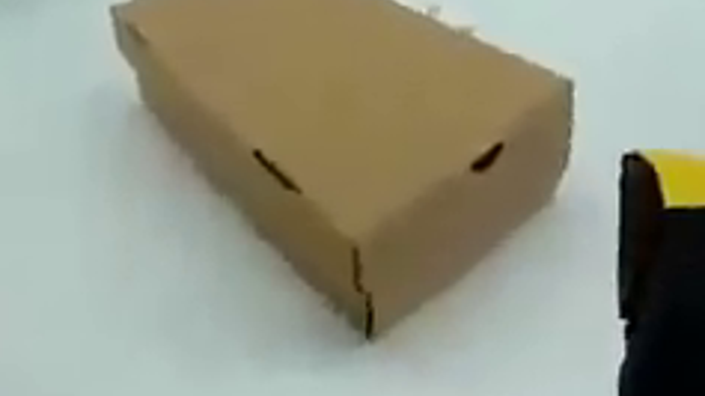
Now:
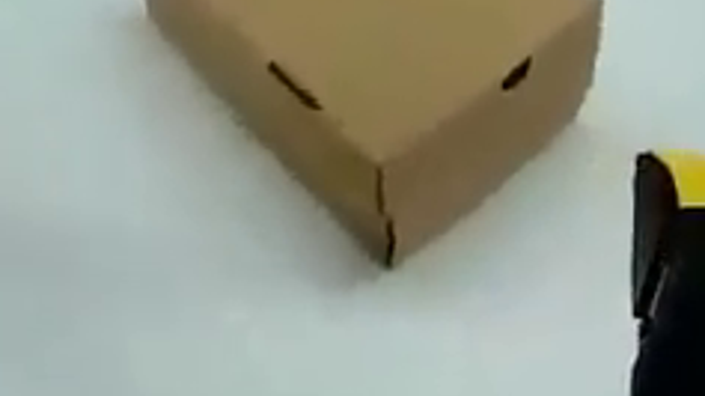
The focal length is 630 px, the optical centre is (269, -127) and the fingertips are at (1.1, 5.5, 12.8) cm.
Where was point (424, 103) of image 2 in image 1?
[398, 184]
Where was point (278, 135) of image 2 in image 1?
[264, 218]
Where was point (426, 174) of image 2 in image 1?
[402, 251]
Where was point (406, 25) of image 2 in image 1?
[382, 115]
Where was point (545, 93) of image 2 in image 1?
[518, 176]
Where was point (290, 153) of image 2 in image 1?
[276, 234]
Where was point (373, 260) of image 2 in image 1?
[356, 334]
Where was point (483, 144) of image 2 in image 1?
[458, 224]
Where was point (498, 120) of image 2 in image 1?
[471, 201]
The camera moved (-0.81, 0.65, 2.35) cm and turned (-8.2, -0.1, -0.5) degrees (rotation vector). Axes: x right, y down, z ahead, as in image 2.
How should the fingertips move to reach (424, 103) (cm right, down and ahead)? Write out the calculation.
Same point in image 1: (398, 184)
Lens distortion: significant, but it mostly cancels in the depth
Corrected for the turn = (398, 184) rotated by (8.2, 0.1, 0.5) degrees = (390, 80)
Disparity in x = 390 - 424 = -34 px
Pixels from centre = 390 - 269 = 121 px
Depth = (focal length × move right - pixels from centre × move ahead) / disparity = (630 × (-0.81) - 121 × 2.35) / (-34) = (-510.3 - 284.35) / (-34) = -794.65 / (-34) = 23.4 cm
Right of the camera ≈ 6.2 cm
Down from the camera ≈ 9.2 cm
Offset = (right, down, depth) - fingertips = (6.2, 9.2, 23.4) - (1.1, 5.5, 12.8) = (5.1, 3.7, 10.6) cm
Between the fingers? no
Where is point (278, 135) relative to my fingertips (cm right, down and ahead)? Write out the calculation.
Same point in image 1: (264, 218)
Lens distortion: too large to triangulate
Depth ≈ 31.2 cm
Right of the camera ≈ 0.5 cm
Down from the camera ≈ 13.8 cm
Offset = (right, down, depth) - fingertips = (0.5, 13.8, 31.2) - (1.1, 5.5, 12.8) = (-0.6, 8.3, 18.4) cm
Between the fingers? no
